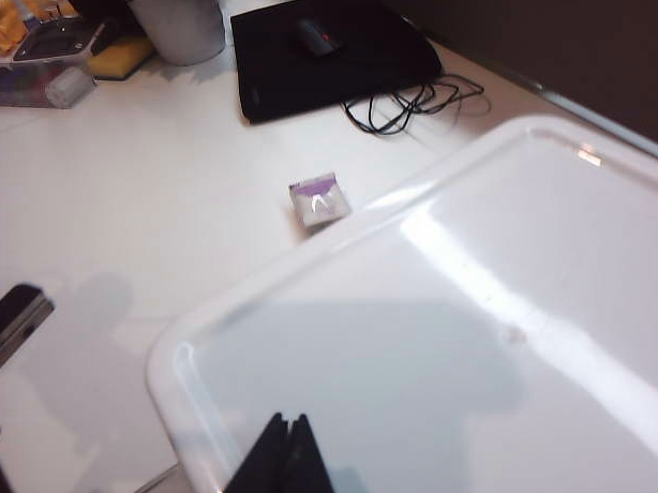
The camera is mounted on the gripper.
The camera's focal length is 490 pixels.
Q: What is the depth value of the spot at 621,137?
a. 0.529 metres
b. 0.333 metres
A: a
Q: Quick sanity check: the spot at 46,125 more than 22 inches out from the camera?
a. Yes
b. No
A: a
